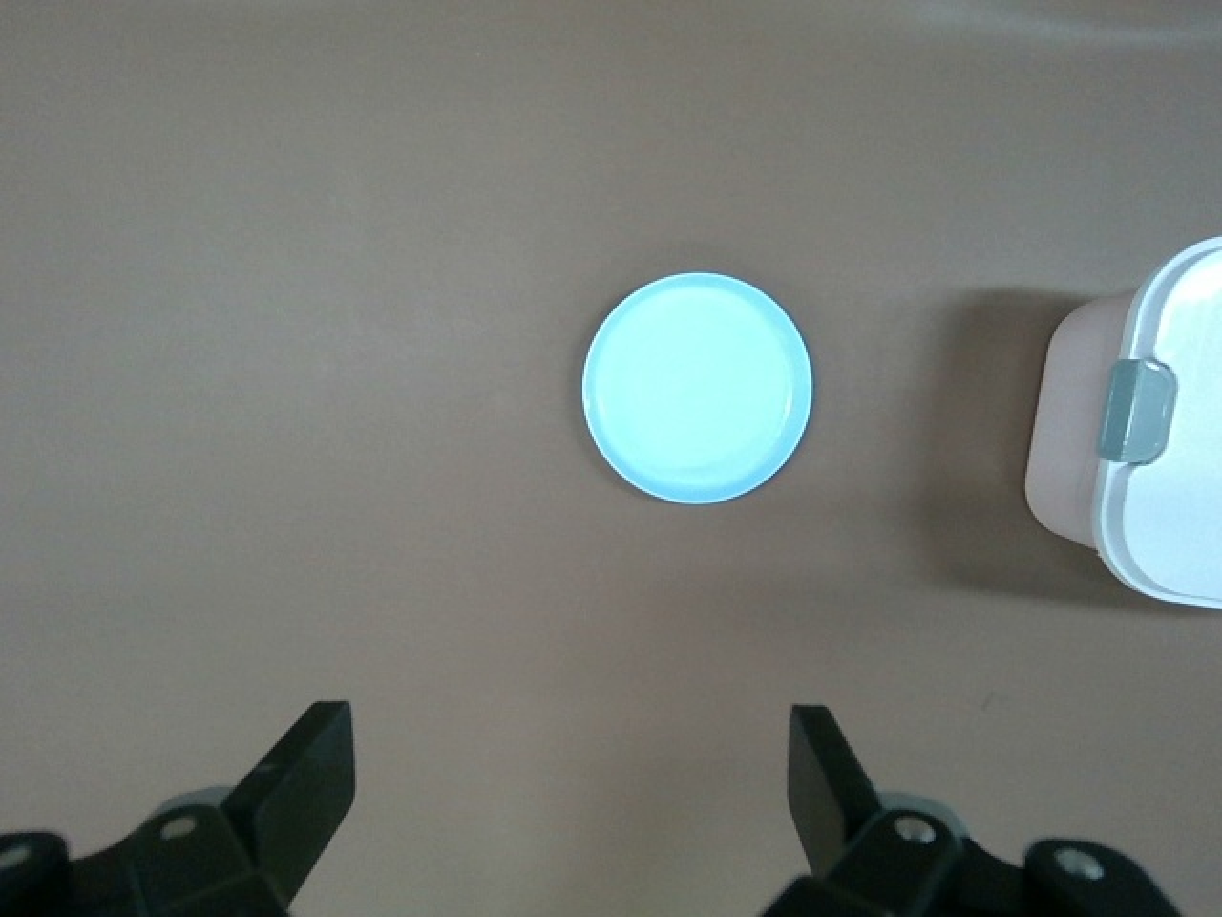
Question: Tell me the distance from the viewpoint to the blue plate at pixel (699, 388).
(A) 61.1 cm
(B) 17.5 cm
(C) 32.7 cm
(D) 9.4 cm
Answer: A

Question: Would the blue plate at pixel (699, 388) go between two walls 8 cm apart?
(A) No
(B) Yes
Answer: A

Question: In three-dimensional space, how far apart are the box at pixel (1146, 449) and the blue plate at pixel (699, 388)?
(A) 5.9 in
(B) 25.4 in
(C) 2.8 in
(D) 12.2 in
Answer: D

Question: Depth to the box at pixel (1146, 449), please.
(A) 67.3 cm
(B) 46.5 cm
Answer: B

